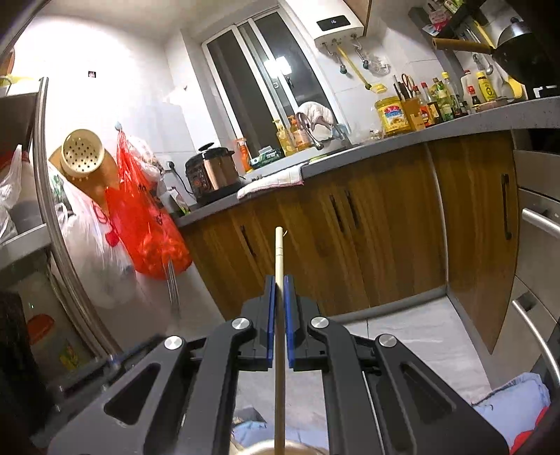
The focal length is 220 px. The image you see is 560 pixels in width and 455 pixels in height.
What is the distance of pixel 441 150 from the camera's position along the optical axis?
524 mm

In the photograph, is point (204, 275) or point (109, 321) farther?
point (204, 275)

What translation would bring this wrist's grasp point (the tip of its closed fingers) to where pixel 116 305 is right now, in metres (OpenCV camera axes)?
(-0.529, 0.211, 0.403)

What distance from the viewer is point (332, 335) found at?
7.1cm

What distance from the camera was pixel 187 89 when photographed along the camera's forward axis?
1213 mm

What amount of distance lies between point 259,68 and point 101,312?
70.32 inches

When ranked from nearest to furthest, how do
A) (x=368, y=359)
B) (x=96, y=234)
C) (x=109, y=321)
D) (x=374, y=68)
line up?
(x=368, y=359), (x=96, y=234), (x=109, y=321), (x=374, y=68)

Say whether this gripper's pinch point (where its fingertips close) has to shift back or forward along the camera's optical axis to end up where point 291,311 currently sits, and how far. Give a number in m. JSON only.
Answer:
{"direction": "back", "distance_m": 0.039}

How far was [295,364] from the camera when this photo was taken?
0.065m

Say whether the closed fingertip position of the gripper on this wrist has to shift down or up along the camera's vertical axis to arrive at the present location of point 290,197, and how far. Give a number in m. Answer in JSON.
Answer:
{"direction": "up", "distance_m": 0.165}

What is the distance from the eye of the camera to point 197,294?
1036 millimetres

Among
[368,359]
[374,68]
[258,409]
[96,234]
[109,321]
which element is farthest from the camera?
[374,68]

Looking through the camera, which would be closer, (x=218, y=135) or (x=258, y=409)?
(x=258, y=409)

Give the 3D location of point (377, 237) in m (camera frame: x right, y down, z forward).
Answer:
(0.398, 0.030, 0.795)

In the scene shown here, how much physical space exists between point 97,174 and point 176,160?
1.869ft

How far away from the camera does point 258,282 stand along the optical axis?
1010 millimetres

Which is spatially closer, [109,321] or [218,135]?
[109,321]

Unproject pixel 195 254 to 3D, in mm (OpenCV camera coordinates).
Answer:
(-426, 126, 1058)

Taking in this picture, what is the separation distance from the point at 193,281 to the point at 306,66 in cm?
163.6

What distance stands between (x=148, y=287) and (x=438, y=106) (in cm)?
154.2

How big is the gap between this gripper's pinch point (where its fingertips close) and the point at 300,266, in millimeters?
809

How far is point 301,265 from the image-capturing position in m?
0.920

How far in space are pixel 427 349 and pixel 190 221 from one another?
47.32 inches

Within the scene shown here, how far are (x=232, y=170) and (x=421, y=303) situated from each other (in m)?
1.191

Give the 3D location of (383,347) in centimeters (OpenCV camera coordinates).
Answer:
(3.7, 4.1, 6.1)

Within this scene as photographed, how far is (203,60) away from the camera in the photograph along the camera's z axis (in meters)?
1.309

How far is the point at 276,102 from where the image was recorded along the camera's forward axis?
4.530ft
